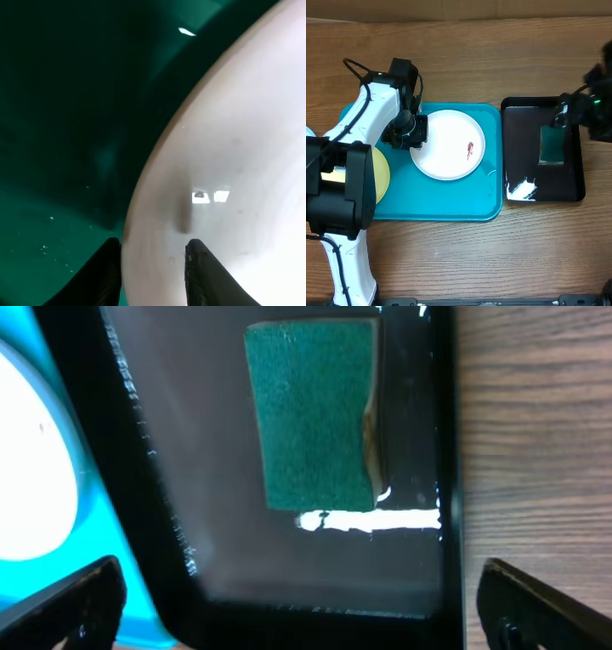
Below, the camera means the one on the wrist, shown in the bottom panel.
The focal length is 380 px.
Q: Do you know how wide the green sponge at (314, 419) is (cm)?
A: 4.9 cm
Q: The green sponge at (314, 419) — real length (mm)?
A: 91 mm
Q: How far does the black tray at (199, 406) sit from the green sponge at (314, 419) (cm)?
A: 7.8 cm
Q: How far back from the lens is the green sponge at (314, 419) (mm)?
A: 172 mm
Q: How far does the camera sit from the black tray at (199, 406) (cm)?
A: 21.6 cm
